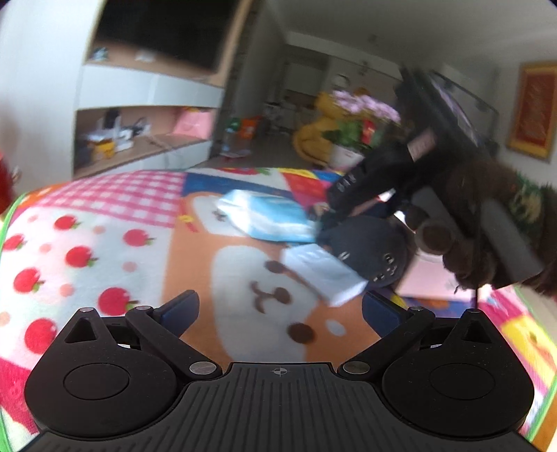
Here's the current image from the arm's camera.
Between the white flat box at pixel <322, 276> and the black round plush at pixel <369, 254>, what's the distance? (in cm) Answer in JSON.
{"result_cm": 5.2}

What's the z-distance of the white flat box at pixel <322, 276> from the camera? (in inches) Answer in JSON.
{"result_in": 9.6}

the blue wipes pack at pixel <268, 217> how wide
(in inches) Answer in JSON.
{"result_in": 2.1}

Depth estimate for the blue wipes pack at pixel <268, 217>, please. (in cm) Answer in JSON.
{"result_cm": 27.8}

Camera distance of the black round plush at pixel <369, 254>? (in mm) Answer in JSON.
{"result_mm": 246}

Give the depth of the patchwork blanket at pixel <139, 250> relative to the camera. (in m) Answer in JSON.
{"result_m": 0.221}

